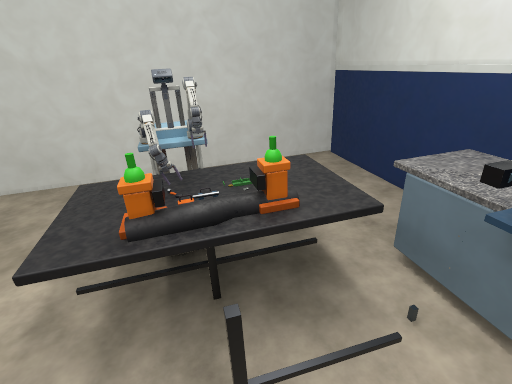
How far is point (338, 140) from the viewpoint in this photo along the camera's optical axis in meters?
5.148

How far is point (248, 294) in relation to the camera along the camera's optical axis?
2.227 meters

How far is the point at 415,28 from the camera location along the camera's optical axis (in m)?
3.271

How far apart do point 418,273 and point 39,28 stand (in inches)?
203.32

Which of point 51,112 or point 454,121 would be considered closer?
point 454,121

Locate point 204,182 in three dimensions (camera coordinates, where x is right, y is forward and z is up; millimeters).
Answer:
(-383, 2123, 71)

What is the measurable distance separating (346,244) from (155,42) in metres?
3.771

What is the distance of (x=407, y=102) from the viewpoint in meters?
3.495

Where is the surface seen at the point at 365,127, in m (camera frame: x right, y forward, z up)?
(1.669, 4.351, 0.983)

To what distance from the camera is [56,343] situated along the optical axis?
75.27 inches

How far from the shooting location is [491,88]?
8.380ft

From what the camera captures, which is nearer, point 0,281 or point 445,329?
point 445,329

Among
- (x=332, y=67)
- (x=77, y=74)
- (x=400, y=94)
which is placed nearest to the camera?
(x=400, y=94)

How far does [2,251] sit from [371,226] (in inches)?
151.38

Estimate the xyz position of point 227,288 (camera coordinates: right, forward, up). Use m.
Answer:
(-0.229, 2.298, -0.777)

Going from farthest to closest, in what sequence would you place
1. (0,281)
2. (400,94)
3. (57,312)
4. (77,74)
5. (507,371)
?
(77,74) → (400,94) → (0,281) → (57,312) → (507,371)

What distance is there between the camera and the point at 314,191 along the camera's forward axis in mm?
1883

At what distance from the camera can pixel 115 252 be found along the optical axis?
4.491ft

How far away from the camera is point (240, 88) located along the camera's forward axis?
467.1 cm

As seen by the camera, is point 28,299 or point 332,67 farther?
point 332,67

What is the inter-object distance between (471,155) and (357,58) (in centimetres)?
266.0

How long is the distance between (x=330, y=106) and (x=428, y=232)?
11.966ft

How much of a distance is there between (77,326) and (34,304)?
0.524m
